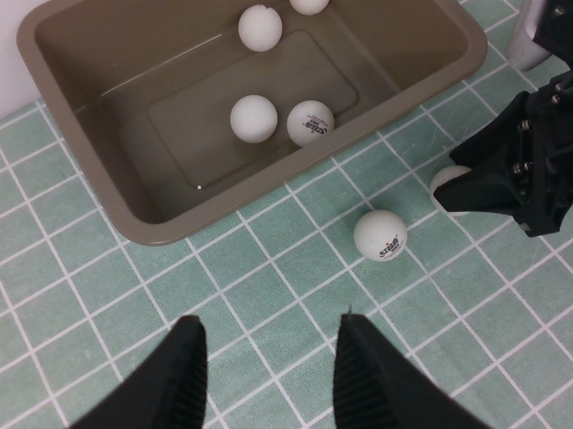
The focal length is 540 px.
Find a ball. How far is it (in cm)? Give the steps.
Pixel: (380, 236)
Endpoints: (354, 236), (407, 236)
Size in pixels = 407 - 354 = 53 px
True size: about 3.9 cm
Depth = focal length * true size / size in pixels = 540 * 3.9 / 53 = 39.7 cm
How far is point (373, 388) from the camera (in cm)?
8.7
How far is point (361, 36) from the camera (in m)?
0.52
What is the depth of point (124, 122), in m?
0.50
